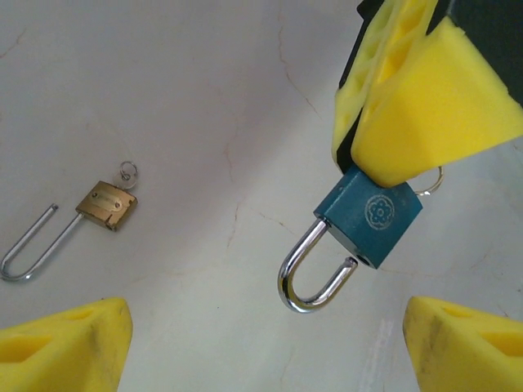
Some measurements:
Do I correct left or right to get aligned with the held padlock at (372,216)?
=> Right.
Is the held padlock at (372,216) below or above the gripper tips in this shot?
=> Above.
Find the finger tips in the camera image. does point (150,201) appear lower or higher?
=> Higher.
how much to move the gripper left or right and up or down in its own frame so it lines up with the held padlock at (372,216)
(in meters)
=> 0.029 meters right; 0.028 meters up.
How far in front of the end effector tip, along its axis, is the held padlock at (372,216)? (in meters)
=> 0.009 meters.
